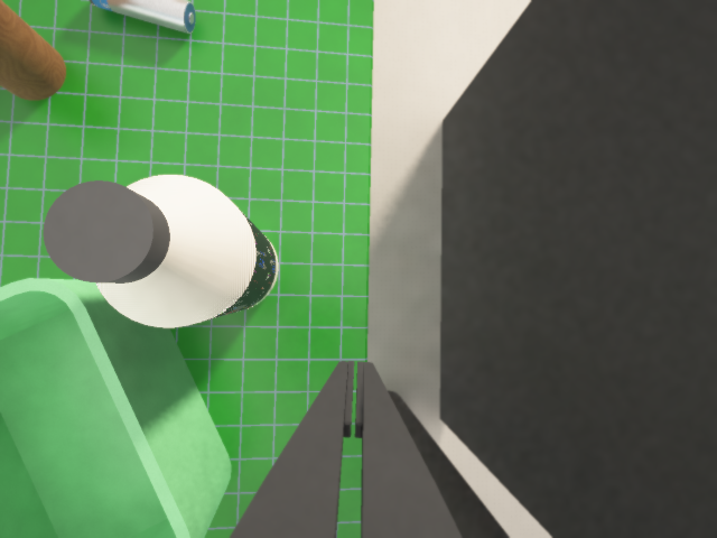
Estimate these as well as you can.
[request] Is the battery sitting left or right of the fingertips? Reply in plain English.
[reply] Left, as far as I can tell.
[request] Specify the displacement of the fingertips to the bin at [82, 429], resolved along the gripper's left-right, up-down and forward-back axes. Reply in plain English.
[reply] 19.7 cm left, 13.4 cm down and 10.9 cm forward from the fingertips.
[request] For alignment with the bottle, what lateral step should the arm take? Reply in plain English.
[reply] My estimate is 6.4 cm left.
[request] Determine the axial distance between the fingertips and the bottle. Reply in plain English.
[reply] Approx. 0.9 cm.
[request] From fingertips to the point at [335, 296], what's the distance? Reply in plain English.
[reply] Approximately 18.2 cm.
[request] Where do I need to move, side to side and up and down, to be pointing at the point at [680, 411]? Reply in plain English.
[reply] Jog 32.9 cm right and 20.9 cm down.
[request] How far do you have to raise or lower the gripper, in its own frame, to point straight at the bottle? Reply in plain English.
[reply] 3.6 cm up in the wrist view.
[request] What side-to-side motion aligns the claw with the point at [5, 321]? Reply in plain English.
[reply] Probably 21.2 cm left.
